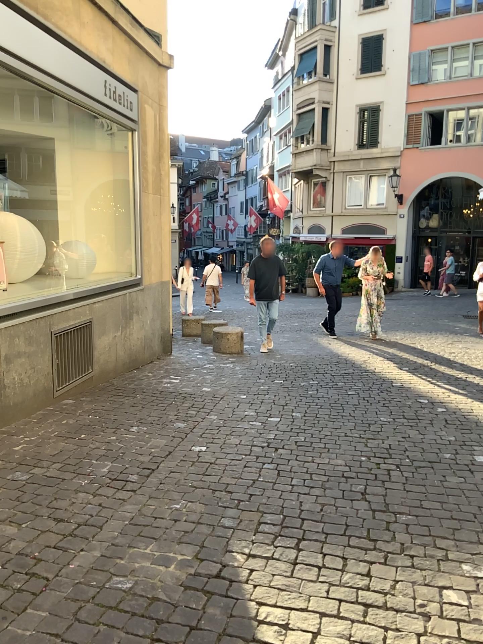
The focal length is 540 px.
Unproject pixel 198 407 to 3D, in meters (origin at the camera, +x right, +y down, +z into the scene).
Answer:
(-0.37, 0.83, 4.79)

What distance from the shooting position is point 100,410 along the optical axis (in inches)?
179

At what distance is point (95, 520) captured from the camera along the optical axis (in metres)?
2.67

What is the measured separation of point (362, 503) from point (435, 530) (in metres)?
0.43

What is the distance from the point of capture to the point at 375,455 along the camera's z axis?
147 inches

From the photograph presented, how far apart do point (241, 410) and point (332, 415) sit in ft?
2.62

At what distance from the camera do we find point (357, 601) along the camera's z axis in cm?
209

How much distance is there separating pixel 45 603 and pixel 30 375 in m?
2.54

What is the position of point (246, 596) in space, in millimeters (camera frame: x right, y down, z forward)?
(24, 1113, 2117)

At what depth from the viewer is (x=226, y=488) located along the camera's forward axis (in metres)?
3.12

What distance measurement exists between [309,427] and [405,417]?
0.93m

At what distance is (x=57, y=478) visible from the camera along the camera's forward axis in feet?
10.3

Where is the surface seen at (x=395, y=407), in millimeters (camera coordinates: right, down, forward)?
(1430, 857, 4953)

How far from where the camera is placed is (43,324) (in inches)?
173

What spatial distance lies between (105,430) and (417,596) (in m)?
2.59

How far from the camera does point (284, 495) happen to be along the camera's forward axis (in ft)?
10.0

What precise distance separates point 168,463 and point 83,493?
65cm

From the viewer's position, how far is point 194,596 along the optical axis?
2.11 meters
